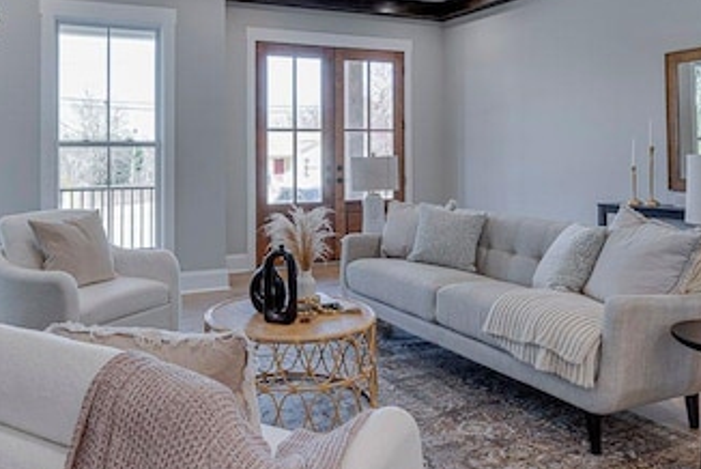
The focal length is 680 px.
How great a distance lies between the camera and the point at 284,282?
2.89m

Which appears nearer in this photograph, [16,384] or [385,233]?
[16,384]

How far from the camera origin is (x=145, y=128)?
5.39 meters

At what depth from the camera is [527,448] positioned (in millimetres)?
2836

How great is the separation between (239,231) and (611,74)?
359 centimetres

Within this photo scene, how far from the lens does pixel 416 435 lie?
4.19 ft

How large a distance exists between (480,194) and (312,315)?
4620 mm

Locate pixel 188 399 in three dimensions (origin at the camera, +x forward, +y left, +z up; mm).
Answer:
(1077, 258, -256)

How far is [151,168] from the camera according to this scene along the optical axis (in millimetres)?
5457

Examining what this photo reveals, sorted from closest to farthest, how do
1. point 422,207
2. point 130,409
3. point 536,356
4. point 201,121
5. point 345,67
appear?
point 130,409, point 536,356, point 422,207, point 201,121, point 345,67

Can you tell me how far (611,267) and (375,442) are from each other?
2.29 m

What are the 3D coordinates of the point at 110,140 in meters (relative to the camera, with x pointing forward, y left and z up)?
(5.26, 1.94, 0.75)

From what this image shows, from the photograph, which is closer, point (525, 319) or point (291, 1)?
point (525, 319)

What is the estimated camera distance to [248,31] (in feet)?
21.0

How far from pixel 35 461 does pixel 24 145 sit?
429 centimetres

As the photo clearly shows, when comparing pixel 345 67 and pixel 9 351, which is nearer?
pixel 9 351

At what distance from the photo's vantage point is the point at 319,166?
7016mm

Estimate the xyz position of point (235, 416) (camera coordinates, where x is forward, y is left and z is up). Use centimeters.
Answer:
(109, 18, -28)

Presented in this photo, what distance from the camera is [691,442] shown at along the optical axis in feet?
9.65

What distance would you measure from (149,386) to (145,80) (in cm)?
473

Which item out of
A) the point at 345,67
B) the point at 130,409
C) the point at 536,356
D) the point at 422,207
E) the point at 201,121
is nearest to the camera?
the point at 130,409

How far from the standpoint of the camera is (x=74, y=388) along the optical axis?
45.6 inches

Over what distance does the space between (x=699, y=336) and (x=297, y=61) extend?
16.6 feet
